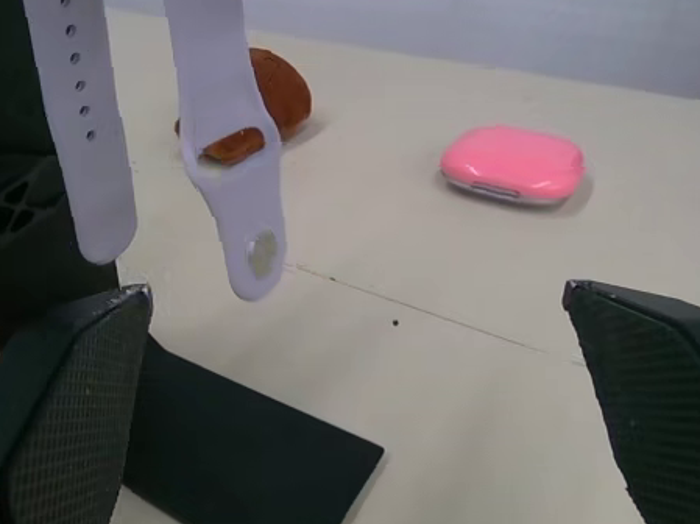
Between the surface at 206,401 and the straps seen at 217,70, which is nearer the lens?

That's the straps seen at 217,70.

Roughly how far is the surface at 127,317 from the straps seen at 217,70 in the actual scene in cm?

About 6.7 centimeters apart.

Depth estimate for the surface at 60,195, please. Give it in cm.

The depth is 16.7 centimeters.

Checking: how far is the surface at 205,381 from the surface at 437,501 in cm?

The distance is about 9.0 centimeters.

